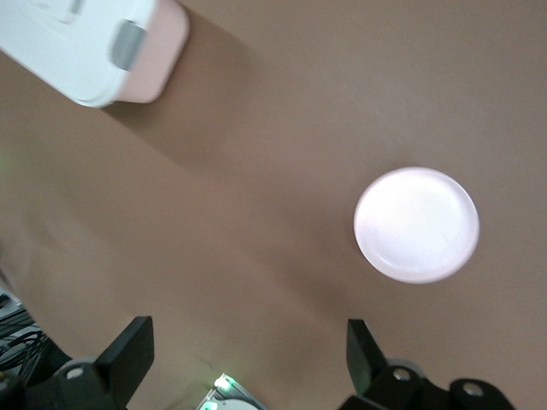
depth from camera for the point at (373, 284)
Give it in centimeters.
The depth is 57.8 cm.

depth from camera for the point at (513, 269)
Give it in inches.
It's about 20.2 in away.

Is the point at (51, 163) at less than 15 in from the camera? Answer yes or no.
no

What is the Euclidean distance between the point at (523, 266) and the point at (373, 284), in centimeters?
Just about 22.7 cm.

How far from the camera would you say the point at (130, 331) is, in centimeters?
It's about 13.3 cm away.

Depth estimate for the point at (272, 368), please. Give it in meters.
It's 0.659 m away.

